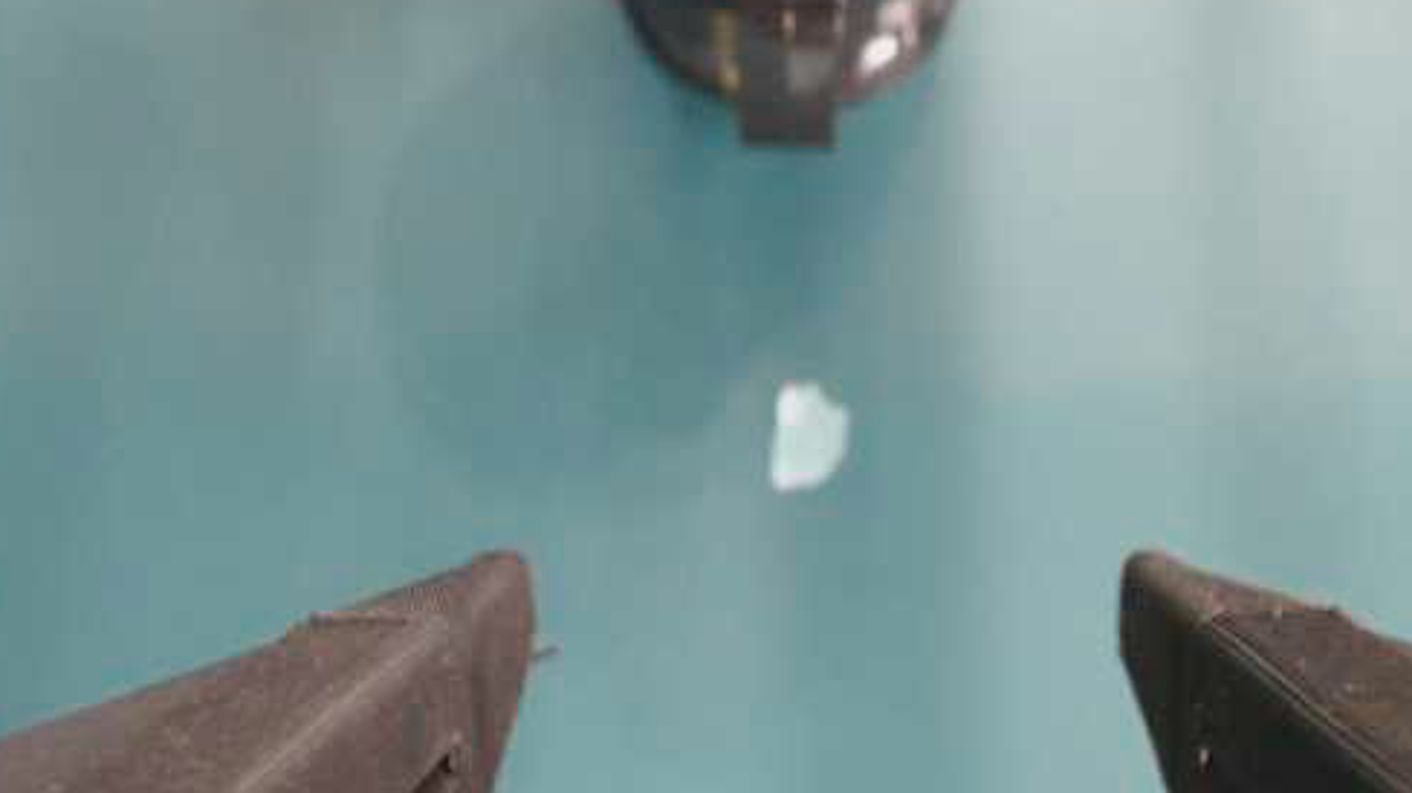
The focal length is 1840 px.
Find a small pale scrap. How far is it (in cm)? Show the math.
Location: (808, 418)
Opposite edges: (805, 490), (816, 384)
Size in pixels = √((816 − 805)² + (490 − 384)²) = 107 px
Physical size ≈ 1.9 cm
Depth = focal length × physical size ÷ size in pixels = 1840 × 1.9 ÷ 107 = 32.7 cm
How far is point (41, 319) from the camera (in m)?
0.310
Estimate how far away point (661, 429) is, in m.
0.310
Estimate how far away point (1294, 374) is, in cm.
31.8
